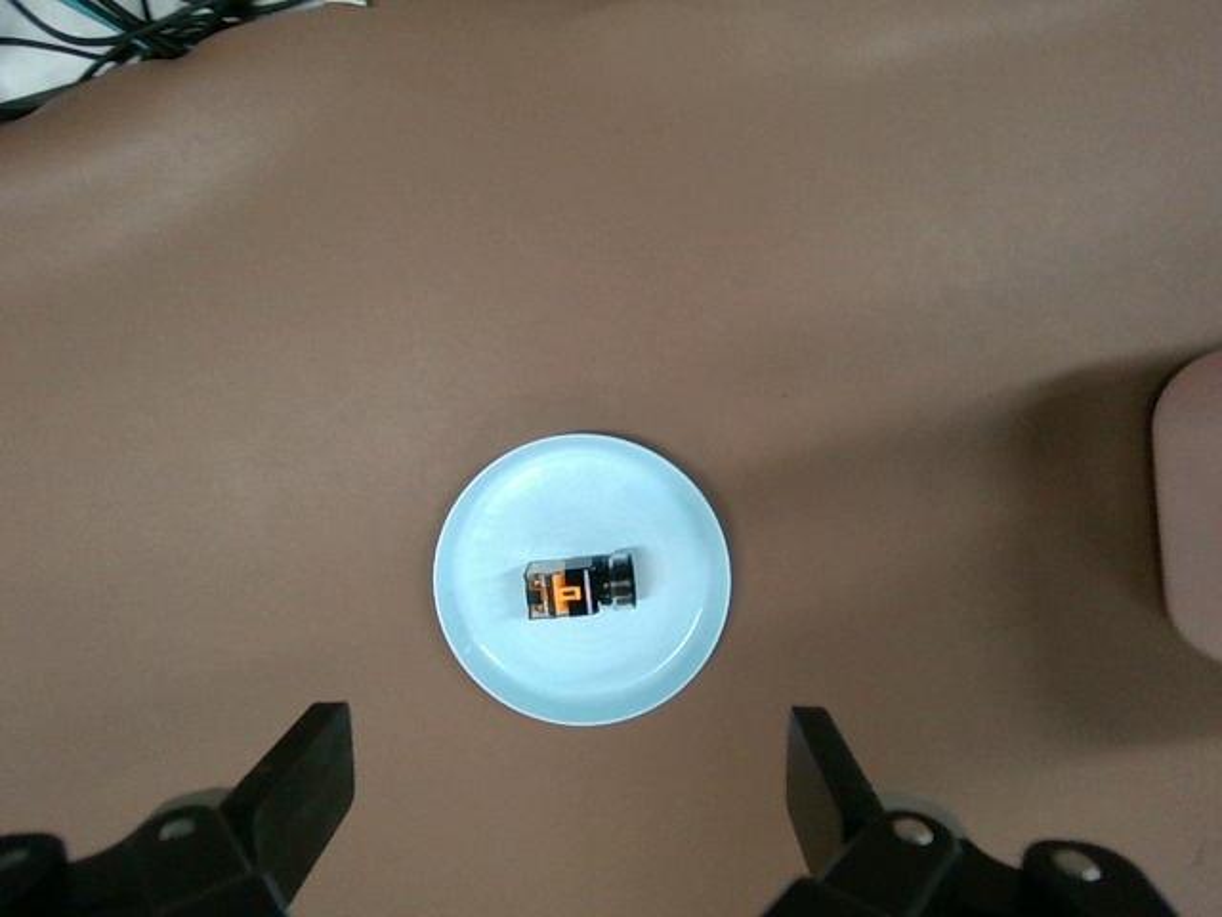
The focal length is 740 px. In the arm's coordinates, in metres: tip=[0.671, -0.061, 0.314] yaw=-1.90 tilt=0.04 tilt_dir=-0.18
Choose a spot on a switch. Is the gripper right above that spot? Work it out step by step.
Switch: at (579, 587)
Spot straight below the gripper: (604, 540)
Offset right in the picture ≈ -0.015 m
Offset up in the picture ≈ -0.024 m
Picture right, in the arm's axes = (cos(yaw), sin(yaw)) = (cos(-1.90), sin(-1.90)) = (-0.323, -0.946)
Picture up, in the arm's axes = (-sin(yaw), cos(yaw)) = (0.946, -0.323)
Move = offset right × picture right + offset up × picture up = -0.015 × (-0.323, -0.946) + (-0.024) × (0.946, -0.323) = (-0.018, 0.022) m
Goal = tip + move = (0.671, -0.061) + (-0.018, 0.022) = (0.653, -0.039) m
Distance to move = √((-0.018)² + 0.022²) = 0.028 m
Lined up (within 0.02 m)? 0.028 ≥ 0.02, so no
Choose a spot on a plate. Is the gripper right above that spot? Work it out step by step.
Plate: at (571, 488)
Spot straight below the gripper: (604, 540)
Offset right in the picture ≈ -0.020 m
Offset up in the picture ≈ 0.033 m
Picture right, in the arm's axes = (cos(yaw), sin(yaw)) = (cos(-1.90), sin(-1.90)) = (-0.323, -0.946)
Picture up, in the arm's axes = (-sin(yaw), cos(yaw)) = (0.946, -0.323)
Move = offset right × picture right + offset up × picture up = -0.020 × (-0.323, -0.946) + 0.033 × (0.946, -0.323) = (0.038, 0.008) m
Goal = tip + move = (0.671, -0.061) + (0.038, 0.008) = (0.709, -0.053) m
Distance to move = √(0.038² + 0.008²) = 0.039 m
Lined up (within 0.02 m)? 0.039 ≥ 0.02, so no
